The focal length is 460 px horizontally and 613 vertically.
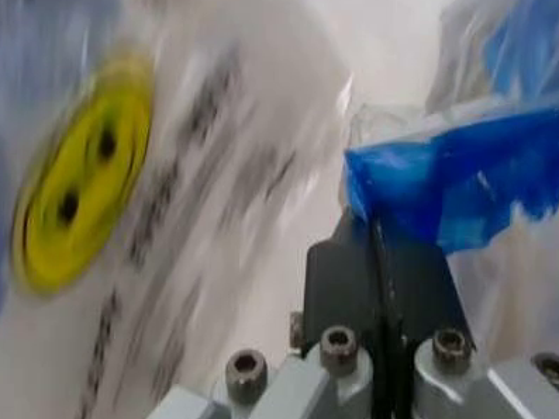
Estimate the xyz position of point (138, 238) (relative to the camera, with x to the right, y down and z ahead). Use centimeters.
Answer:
(-9.4, 1.5, 32.2)

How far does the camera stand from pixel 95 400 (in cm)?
31.0

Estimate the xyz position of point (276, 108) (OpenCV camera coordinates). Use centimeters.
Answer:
(-0.1, -5.9, 36.6)

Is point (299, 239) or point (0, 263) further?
point (299, 239)

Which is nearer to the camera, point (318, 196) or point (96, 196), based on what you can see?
point (96, 196)

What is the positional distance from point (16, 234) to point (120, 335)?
0.093 m

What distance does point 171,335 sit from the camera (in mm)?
361

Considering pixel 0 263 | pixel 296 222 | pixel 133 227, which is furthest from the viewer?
pixel 296 222

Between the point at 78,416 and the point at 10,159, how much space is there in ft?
0.424

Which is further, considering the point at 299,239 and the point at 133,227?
the point at 299,239

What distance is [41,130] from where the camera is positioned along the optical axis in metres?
0.260

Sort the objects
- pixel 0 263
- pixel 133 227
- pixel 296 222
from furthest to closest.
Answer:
pixel 296 222 → pixel 133 227 → pixel 0 263

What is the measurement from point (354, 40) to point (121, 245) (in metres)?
0.253

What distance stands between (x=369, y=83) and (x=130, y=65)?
0.250 metres

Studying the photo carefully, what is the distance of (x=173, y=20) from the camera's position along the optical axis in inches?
12.05

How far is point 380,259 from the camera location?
0.119 m

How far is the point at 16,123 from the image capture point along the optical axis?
25.0cm

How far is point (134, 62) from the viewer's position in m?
0.295

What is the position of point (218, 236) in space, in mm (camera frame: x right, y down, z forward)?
(-47, 17, 374)

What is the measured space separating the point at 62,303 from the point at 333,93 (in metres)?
0.233

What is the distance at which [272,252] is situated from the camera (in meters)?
0.413

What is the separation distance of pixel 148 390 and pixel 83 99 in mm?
168

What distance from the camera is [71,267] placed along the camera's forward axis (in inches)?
11.23
